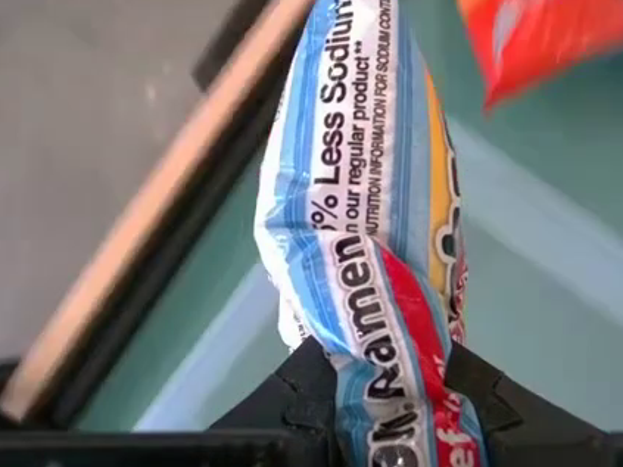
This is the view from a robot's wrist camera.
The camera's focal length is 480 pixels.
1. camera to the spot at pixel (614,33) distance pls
around 18.6cm
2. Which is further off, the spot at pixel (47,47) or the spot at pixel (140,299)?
the spot at pixel (47,47)
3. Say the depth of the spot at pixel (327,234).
around 7.9cm
